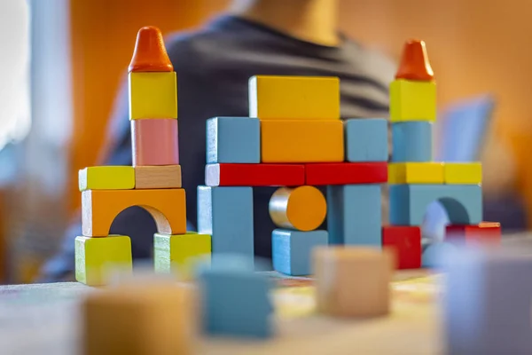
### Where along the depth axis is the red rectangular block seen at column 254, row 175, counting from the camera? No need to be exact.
Around 0.64 meters

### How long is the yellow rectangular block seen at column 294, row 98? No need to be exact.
Around 0.06 meters

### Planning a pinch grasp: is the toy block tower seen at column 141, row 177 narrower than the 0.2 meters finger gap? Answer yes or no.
Yes

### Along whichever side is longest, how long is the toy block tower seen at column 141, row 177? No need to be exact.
Around 0.15 meters

